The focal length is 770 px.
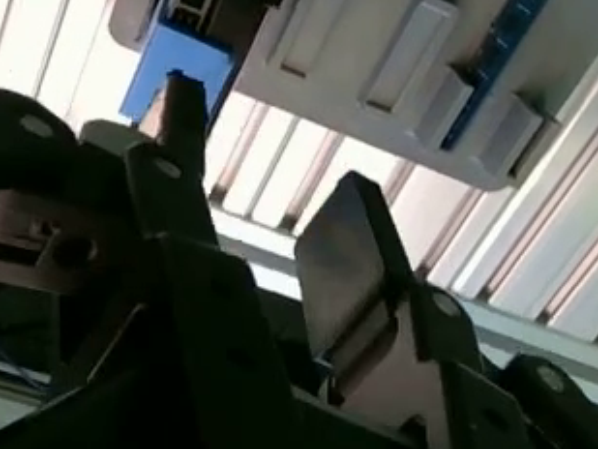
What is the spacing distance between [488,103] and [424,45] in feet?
0.154

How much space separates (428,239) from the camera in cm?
40.9

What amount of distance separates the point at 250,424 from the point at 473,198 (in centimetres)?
34.1

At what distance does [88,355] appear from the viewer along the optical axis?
0.097 m

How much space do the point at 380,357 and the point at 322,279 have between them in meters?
0.030

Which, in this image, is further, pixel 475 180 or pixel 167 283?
pixel 475 180

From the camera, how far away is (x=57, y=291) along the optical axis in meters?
0.103

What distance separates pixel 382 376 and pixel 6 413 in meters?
1.350

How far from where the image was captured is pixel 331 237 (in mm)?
151

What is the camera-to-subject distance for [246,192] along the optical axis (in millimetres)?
384

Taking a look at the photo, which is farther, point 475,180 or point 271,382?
point 475,180

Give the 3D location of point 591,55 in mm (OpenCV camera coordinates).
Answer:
(130, -76, 359)

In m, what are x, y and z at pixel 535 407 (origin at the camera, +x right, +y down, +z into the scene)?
(0.035, 0.027, 0.119)

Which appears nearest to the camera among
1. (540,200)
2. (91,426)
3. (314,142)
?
(91,426)

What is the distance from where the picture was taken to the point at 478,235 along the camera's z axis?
0.410 m

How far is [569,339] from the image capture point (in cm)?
45.3

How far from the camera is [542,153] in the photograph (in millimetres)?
356

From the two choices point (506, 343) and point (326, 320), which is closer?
point (326, 320)

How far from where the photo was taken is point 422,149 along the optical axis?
1.223ft

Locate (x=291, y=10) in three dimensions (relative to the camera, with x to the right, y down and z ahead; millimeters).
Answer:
(-4, -91, 328)

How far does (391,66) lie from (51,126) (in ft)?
0.834

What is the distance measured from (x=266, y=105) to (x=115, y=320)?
0.897 ft

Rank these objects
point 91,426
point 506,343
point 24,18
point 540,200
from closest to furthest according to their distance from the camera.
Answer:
point 91,426
point 24,18
point 540,200
point 506,343
